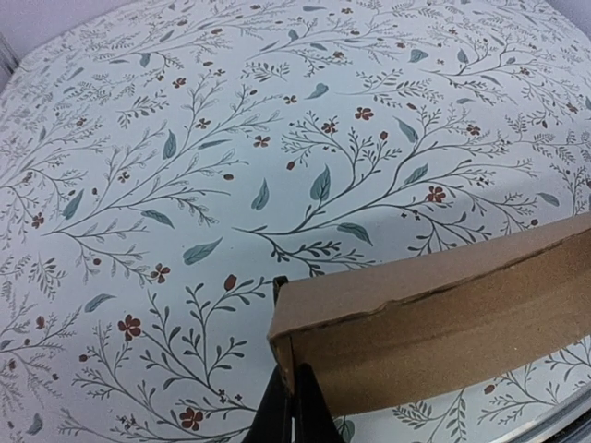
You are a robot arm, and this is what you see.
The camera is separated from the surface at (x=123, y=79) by 323 mm.
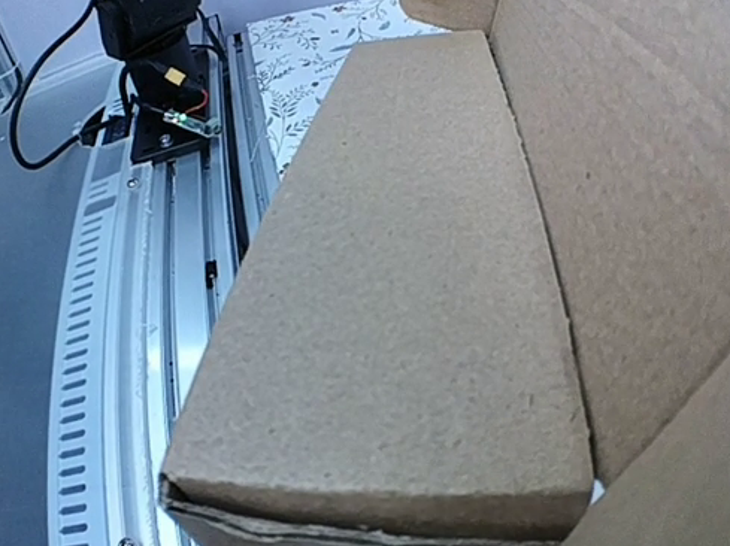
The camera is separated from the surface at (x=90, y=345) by 284 mm.
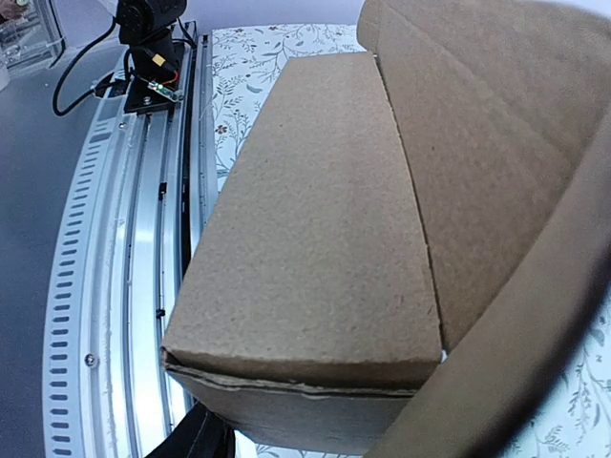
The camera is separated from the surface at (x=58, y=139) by 332 mm.
